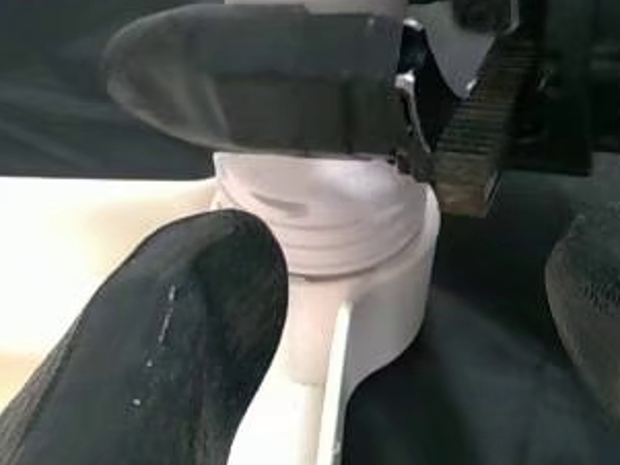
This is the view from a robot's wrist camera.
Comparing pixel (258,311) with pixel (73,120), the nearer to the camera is pixel (258,311).
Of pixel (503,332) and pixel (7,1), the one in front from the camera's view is pixel (503,332).
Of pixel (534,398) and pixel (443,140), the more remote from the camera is pixel (534,398).
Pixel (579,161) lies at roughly 15.1cm from the camera.
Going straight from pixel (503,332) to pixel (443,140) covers 10.3cm.
